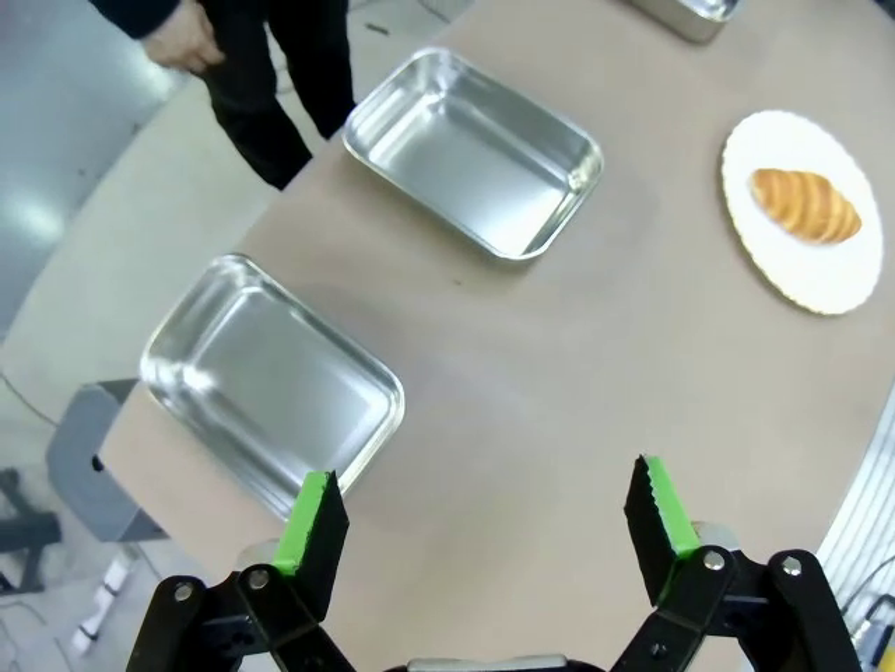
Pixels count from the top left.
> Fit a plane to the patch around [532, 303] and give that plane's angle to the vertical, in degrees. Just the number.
90
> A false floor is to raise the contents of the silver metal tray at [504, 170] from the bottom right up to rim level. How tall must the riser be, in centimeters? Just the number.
5
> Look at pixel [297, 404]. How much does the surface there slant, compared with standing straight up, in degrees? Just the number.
88
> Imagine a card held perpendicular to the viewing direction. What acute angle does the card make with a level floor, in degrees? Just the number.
10
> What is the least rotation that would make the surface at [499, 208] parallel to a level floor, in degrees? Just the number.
3
